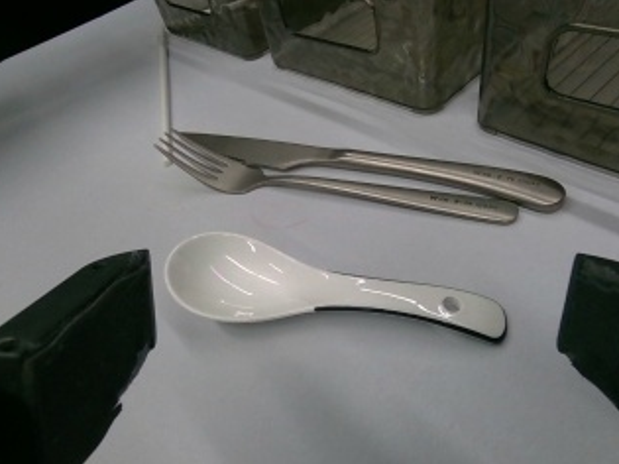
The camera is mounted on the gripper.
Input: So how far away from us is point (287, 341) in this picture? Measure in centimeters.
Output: about 16.9 centimetres
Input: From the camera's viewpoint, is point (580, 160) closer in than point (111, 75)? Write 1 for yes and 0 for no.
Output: 1
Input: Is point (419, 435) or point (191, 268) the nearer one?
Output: point (419, 435)
